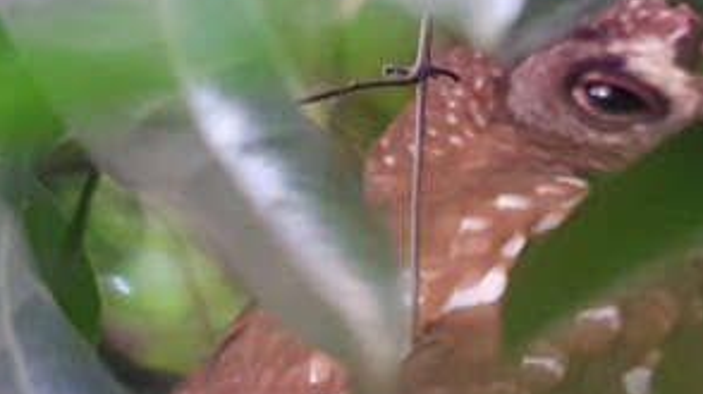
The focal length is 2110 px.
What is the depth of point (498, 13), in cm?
34.9
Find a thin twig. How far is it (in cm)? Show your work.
Position in the image: (417, 177)
Endpoints: (412, 347), (424, 15)
Span in the image = √((424 − 412)² + (347 − 15)²) = 332 px
Real span ≈ 7.1 cm
Depth = focal length × real span / span in the image = 2110 × 7.1 / 332 = 45.1 cm
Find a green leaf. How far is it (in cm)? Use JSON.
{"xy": [280, 182], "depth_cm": 36.4}
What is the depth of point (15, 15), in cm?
39.0
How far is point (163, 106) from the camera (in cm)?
37.5
